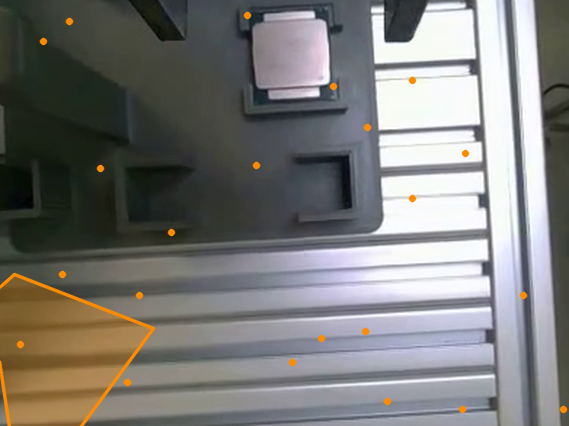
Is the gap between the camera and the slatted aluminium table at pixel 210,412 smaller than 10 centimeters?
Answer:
No
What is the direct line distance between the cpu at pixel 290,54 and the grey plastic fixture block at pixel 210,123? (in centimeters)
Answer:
6.0
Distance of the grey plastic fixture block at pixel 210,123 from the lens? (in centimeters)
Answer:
32.9
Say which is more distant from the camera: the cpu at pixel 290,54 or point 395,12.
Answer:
cpu at pixel 290,54
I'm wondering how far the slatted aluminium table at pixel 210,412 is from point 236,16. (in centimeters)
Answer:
22.7
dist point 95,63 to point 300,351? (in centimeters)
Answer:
20.3
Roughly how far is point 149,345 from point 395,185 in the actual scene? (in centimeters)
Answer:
16.9
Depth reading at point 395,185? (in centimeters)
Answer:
32.7
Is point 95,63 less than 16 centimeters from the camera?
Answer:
No
